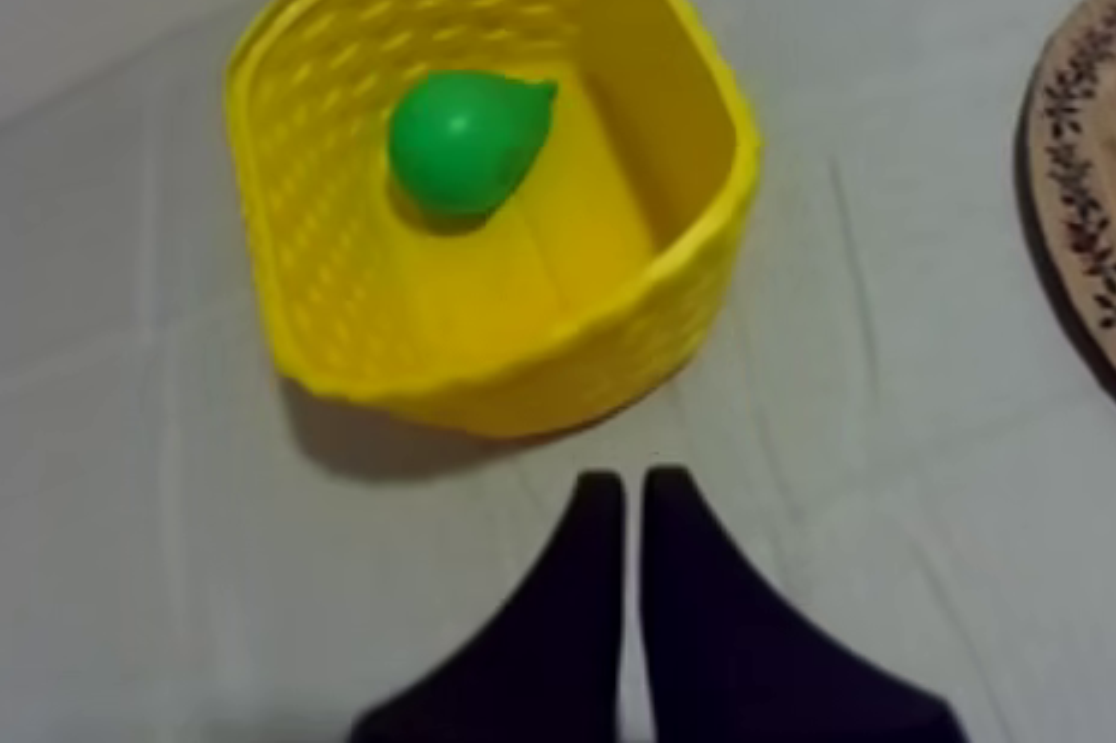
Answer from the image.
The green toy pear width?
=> I'd estimate 72 millimeters.
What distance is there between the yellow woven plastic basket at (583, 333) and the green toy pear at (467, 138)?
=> About 162 millimeters apart.
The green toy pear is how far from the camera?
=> It's about 428 millimeters away.
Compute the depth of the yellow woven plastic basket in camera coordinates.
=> Looks like 305 millimeters.
